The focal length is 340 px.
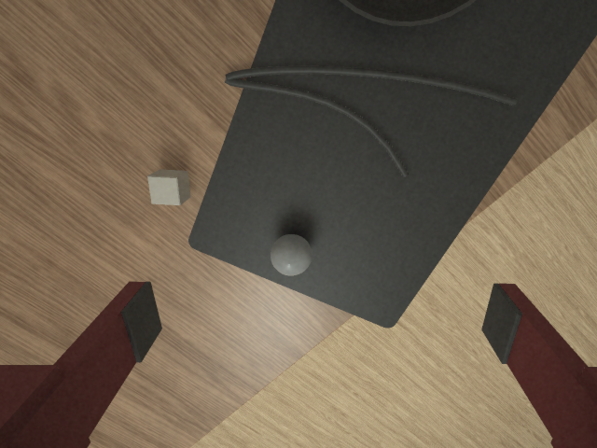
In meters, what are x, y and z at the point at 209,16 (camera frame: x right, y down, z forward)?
(-0.075, -0.178, 0.298)

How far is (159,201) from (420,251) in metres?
0.272

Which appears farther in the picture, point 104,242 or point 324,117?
point 104,242

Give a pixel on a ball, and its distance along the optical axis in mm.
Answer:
[291, 255], 331 mm

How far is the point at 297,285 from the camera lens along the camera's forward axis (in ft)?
1.282

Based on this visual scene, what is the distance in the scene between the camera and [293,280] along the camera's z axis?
1.276 ft

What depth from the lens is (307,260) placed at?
0.339m

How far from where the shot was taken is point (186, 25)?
30.2 cm

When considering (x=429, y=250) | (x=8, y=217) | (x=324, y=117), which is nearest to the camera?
(x=324, y=117)

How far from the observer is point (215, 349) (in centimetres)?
43.8

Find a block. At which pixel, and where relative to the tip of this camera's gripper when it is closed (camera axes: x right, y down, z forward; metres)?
[169, 187], offset (-0.128, -0.060, 0.225)

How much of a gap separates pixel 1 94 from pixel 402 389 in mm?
1346

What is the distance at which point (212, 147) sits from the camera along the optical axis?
1.116 ft

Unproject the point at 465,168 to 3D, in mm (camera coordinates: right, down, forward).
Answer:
(166, -55, 324)

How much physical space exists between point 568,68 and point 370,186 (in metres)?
0.202

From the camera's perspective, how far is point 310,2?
28.5 centimetres

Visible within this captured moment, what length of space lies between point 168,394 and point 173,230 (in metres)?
0.246

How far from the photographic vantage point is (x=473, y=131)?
0.310 metres

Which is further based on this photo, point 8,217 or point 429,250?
point 8,217
